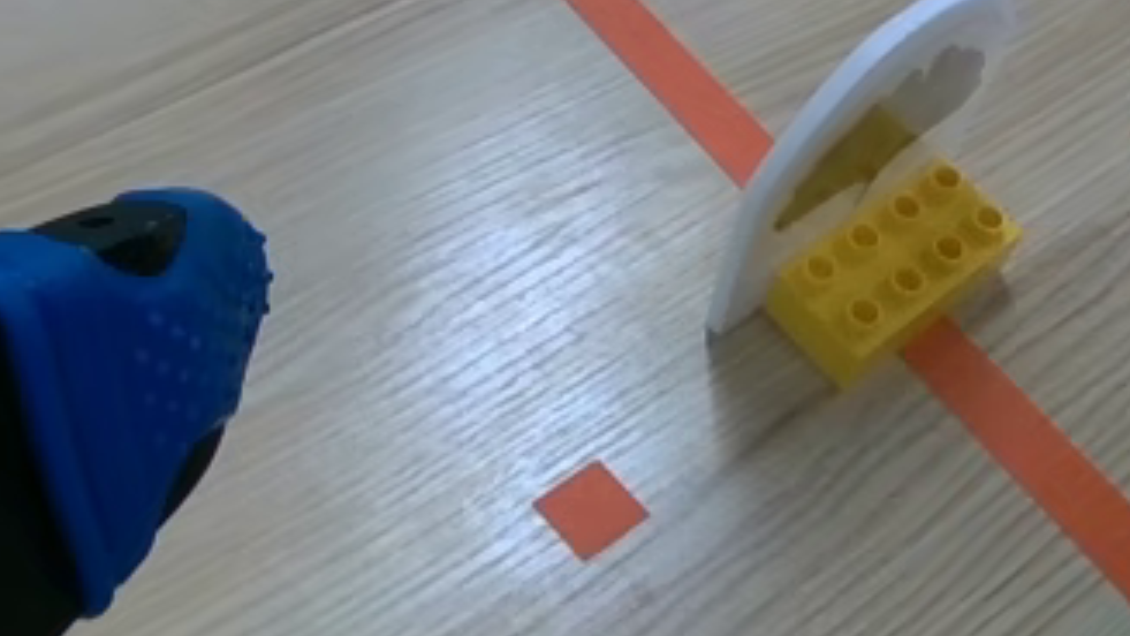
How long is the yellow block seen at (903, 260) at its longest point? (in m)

0.06

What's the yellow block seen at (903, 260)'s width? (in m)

0.03

